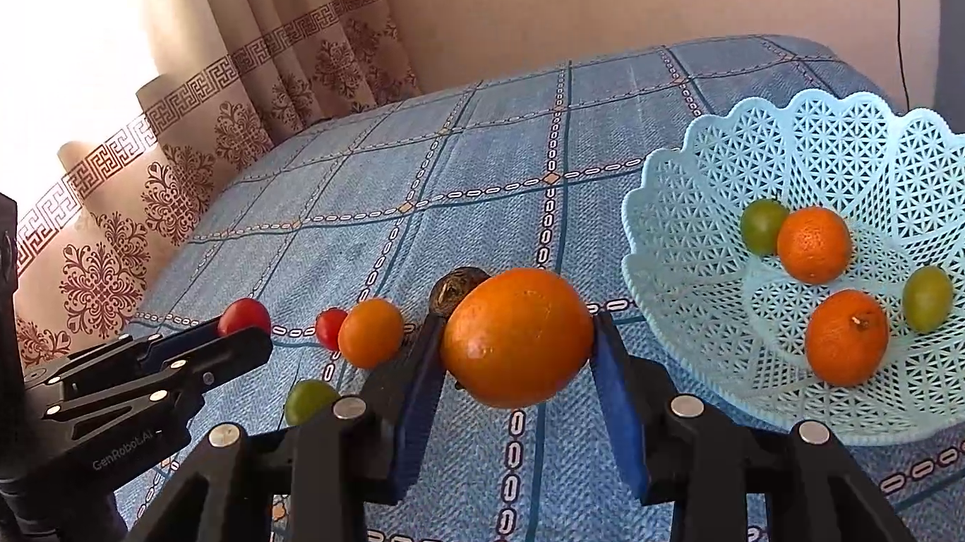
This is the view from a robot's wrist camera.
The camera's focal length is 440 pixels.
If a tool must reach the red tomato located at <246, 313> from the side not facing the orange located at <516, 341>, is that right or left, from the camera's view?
left
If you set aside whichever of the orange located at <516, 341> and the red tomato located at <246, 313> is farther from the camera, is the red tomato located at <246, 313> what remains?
no
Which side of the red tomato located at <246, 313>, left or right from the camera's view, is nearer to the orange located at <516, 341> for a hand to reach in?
right
